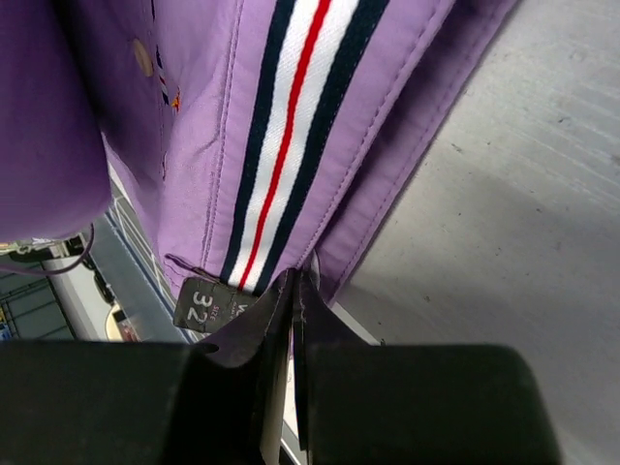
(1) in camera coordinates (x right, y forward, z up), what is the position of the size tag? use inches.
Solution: (-1.8, 6.8, -1.2)
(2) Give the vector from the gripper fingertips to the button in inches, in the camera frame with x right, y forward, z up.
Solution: (-2.5, 0.4, 3.6)
